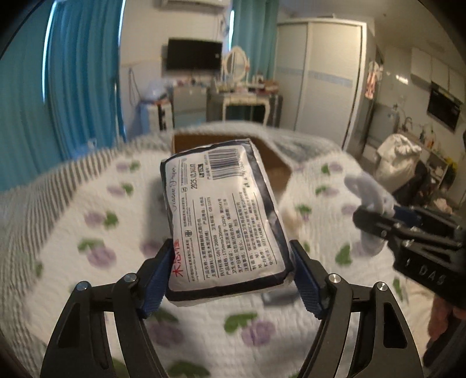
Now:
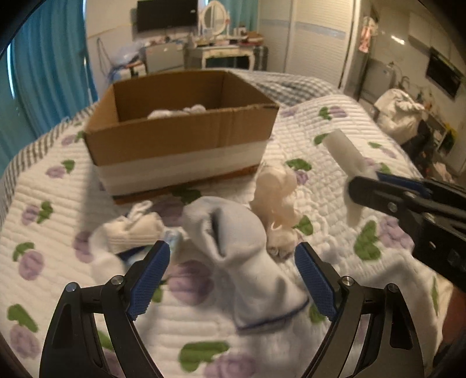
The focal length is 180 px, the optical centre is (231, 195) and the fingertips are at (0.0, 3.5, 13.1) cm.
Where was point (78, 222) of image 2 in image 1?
[143, 233]
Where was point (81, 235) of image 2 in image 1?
[147, 244]
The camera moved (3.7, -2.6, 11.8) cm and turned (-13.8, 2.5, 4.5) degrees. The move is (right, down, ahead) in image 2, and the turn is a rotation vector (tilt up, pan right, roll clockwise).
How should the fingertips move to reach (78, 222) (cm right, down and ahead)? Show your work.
In image 1: (143, 233)
Lens distortion: too large to triangulate
Depth ≈ 17.6 cm
Right of the camera ≈ -20.6 cm
Down from the camera ≈ 3.6 cm
Offset = (right, down, depth) − fingertips = (-20.6, 3.6, 17.6) − (0.0, 3.5, 13.1) = (-20.6, 0.1, 4.5) cm
Between the fingers? no
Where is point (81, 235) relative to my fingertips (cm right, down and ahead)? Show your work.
In image 1: (147, 244)
Lens distortion: too large to triangulate
Depth ≈ 16.7 cm
Right of the camera ≈ -19.3 cm
Down from the camera ≈ 5.1 cm
Offset = (right, down, depth) − fingertips = (-19.3, 5.1, 16.7) − (0.0, 3.5, 13.1) = (-19.3, 1.6, 3.6) cm
Between the fingers? no
